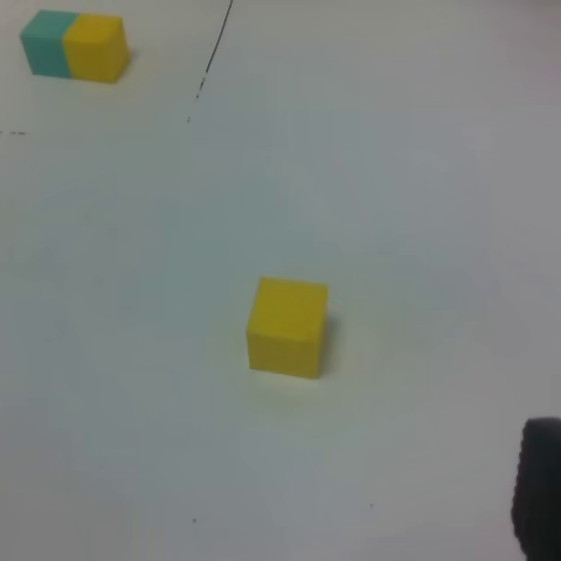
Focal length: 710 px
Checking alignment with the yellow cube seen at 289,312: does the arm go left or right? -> right
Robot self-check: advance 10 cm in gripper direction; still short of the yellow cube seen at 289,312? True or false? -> true
